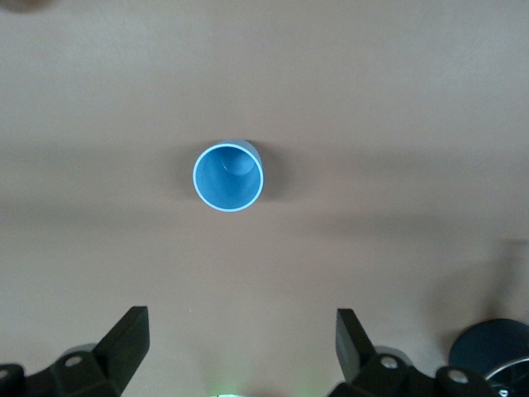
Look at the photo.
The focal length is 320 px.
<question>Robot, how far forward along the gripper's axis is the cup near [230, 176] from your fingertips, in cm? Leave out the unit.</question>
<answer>29.4</answer>
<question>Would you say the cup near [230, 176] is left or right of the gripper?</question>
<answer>left</answer>
